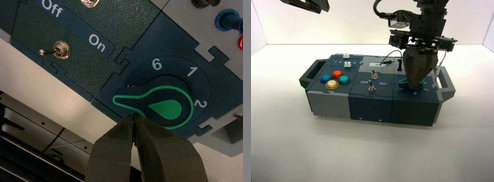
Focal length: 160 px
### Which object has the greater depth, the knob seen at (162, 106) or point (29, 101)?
point (29, 101)

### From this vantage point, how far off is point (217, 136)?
approximately 0.156 m

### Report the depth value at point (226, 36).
approximately 0.112 m

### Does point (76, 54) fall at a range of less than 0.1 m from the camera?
nope

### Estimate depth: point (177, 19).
approximately 0.115 m

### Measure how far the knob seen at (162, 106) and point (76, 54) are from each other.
approximately 0.089 m

